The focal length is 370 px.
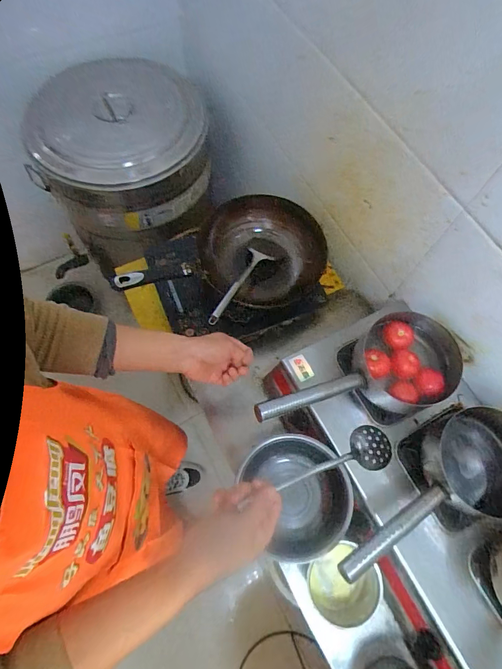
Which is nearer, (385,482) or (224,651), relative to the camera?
(385,482)

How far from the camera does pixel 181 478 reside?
139.5 cm

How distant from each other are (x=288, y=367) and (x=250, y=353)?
0.156 metres

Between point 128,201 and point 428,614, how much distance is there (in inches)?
45.42

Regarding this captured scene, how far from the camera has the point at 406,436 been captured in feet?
2.425

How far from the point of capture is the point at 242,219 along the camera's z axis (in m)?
0.897

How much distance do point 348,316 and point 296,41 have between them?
571 millimetres

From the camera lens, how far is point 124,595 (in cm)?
41.1

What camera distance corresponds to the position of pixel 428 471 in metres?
0.647

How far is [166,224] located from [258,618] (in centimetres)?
140.4

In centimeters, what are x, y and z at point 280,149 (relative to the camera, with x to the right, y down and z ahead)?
(8.2, -50.8, 101.9)

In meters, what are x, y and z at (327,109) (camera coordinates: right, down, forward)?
(0.156, -0.460, 0.762)

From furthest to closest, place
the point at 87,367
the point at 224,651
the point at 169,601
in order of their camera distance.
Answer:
the point at 224,651
the point at 87,367
the point at 169,601

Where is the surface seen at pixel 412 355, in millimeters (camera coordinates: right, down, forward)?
(309, 41, 710)

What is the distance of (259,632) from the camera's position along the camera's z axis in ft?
4.318

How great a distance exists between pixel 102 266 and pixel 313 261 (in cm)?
88.2

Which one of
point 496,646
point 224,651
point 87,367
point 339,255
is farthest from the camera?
point 224,651

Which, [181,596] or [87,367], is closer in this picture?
[181,596]

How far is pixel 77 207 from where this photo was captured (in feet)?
3.499

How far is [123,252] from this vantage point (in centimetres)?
122.7

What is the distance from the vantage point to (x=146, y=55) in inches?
39.96

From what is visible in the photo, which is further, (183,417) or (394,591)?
(183,417)

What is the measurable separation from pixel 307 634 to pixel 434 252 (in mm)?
1340
